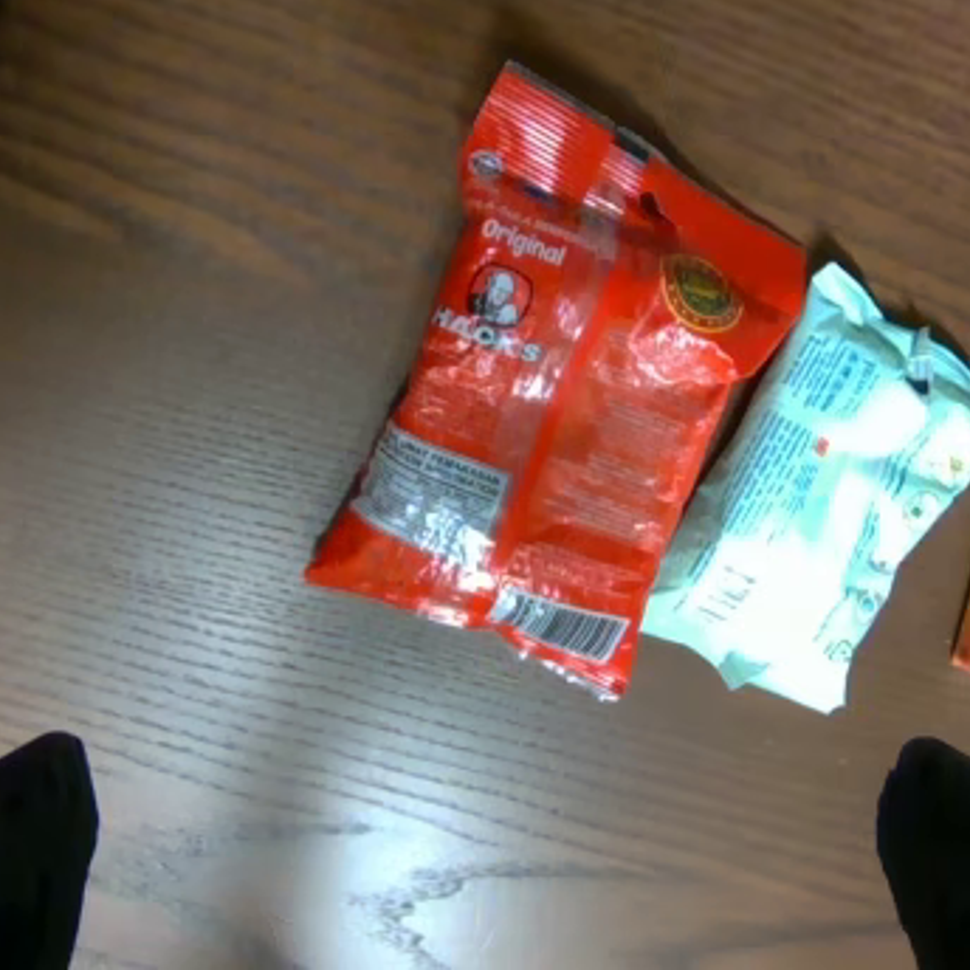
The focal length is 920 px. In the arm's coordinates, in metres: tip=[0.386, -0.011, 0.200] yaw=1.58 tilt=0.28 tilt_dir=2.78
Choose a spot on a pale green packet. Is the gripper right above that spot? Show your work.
Pale green packet: at (864, 444)
Where the gripper would land: (413, 461)
Gap right in the image ~ 0.140 m
Gap up in the image ~ 0.004 m
Image right, in the arm's axes = (cos(yaw), sin(yaw)) = (cos(1.58), sin(1.58)) = (-0.009, 1.000)
Image up, in the arm's axes = (-sin(yaw), cos(yaw)) = (-1.000, -0.009)
Move = gap right * image right + gap up * image up = 0.140 * (-0.009, 1.000) + 0.004 * (-1.000, -0.009) = (-0.005, 0.140) m
Goal = tip + move = (0.386, -0.011) + (-0.005, 0.140) = (0.381, 0.129) m
Length of the move = sqrt((-0.005)**2 + 0.140**2) = 0.140 m
Lined up (within 0.02 m)? 0.140 >= 0.02, so no
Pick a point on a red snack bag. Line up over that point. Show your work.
Red snack bag: at (621, 294)
Where the gripper would land: (413, 461)
Gap right in the image ~ 0.058 m
Gap up in the image ~ 0.049 m
Image right, in the arm's axes = (cos(yaw), sin(yaw)) = (cos(1.58), sin(1.58)) = (-0.009, 1.000)
Image up, in the arm's axes = (-sin(yaw), cos(yaw)) = (-1.000, -0.009)
Move = gap right * image right + gap up * image up = 0.058 * (-0.009, 1.000) + 0.049 * (-1.000, -0.009) = (-0.050, 0.058) m
Goal = tip + move = (0.386, -0.011) + (-0.050, 0.058) = (0.336, 0.047) m
Length of the move = sqrt((-0.050)**2 + 0.058**2) = 0.077 m
Already lined up (within 0.02 m)? 0.077 >= 0.02, so no
